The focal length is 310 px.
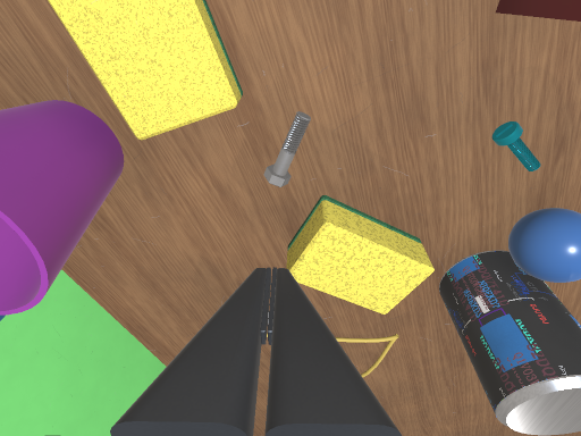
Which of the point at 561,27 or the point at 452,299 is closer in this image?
the point at 561,27

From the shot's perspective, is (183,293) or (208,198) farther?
(183,293)

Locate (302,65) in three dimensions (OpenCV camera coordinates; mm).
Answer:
(7, -88, 179)

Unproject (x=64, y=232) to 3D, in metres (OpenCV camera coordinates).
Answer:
(-0.108, 0.007, 0.148)

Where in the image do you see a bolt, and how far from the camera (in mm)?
(287, 152), 198 mm

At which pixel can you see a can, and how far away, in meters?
(518,342), 0.195 meters

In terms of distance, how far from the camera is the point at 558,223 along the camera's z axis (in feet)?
0.660

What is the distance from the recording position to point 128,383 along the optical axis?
2.121 feet

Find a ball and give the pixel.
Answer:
(548,244)

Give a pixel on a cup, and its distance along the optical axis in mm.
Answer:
(49, 192), 142 mm

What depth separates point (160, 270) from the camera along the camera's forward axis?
0.283 meters

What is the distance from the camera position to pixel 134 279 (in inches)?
11.48

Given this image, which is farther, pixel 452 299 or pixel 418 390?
pixel 418 390

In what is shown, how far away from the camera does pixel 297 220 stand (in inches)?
9.66

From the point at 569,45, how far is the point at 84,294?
74.1 centimetres

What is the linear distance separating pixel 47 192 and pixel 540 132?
11.01 inches

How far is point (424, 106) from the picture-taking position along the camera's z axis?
19.1 centimetres

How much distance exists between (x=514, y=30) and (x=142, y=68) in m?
0.198

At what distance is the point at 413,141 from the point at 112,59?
0.592 ft

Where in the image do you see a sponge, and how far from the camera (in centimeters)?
(356, 257), 21.7 centimeters

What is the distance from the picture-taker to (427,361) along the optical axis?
359 mm

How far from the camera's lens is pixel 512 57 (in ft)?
0.571
